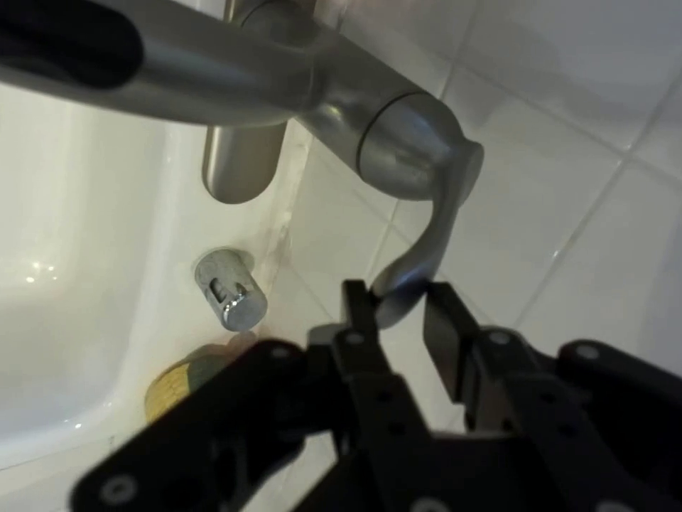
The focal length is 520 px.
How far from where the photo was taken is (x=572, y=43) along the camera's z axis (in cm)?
24.6

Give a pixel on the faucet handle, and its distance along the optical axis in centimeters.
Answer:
(442, 220), 19.6 centimeters

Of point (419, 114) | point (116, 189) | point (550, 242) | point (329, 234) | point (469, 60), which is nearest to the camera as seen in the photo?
point (419, 114)

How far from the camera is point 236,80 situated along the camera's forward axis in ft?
0.506

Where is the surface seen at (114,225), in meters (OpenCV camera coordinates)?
(-0.220, -0.030, 0.492)

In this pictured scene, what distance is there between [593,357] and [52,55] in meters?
0.136

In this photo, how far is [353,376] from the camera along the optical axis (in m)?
0.106

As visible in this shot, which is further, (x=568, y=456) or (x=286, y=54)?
(x=286, y=54)

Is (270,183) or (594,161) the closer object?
(594,161)

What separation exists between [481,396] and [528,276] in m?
0.170

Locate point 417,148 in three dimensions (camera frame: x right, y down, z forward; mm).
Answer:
(32, -46, 227)

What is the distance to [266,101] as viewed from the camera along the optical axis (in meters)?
0.173

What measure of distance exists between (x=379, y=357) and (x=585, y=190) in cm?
17.4

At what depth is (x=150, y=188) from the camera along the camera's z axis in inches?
16.17

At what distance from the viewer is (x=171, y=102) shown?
0.449 ft

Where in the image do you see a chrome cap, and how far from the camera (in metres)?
(231,291), 0.422 metres

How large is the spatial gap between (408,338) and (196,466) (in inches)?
11.35

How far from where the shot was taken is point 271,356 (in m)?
0.116

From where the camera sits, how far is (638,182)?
23.1 cm
